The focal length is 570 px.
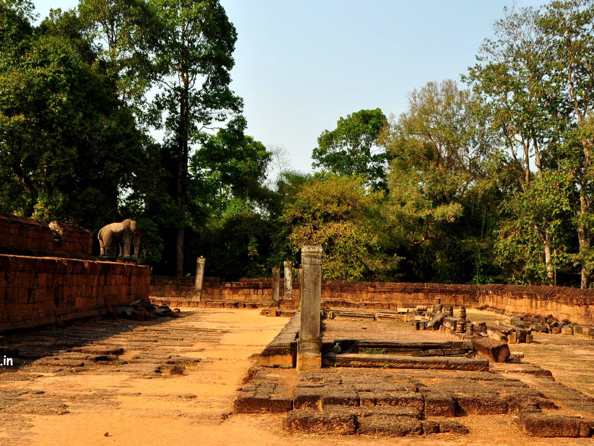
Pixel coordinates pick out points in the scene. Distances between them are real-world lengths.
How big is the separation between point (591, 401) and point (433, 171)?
81.1ft

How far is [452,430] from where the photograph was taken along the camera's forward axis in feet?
16.8

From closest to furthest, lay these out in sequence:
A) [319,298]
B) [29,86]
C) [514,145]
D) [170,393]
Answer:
[170,393] → [319,298] → [29,86] → [514,145]

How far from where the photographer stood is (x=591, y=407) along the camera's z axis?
566 centimetres

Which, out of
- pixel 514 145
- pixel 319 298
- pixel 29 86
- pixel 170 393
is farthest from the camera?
pixel 514 145

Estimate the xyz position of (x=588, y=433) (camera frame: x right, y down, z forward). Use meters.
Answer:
(2.58, 1.86, 5.05)

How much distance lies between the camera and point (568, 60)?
24516 mm

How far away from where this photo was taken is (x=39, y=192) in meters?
22.4

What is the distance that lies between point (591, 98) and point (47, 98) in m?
22.5

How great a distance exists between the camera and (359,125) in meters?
39.9

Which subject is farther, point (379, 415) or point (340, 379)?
point (340, 379)

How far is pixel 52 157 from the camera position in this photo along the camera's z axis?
21962 mm

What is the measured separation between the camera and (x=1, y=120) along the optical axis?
21.0m

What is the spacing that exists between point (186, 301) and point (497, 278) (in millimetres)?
16882

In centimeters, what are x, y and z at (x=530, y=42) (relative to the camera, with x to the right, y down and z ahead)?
(1078, -835, 2635)

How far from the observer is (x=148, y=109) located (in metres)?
29.4

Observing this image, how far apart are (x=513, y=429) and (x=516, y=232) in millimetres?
22562

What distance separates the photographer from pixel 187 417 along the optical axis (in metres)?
5.40

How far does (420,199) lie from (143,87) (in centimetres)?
1475

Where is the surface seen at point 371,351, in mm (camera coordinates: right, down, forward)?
(1087, 1865, 8340)

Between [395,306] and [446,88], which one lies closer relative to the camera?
[395,306]

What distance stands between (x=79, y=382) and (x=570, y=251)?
955 inches
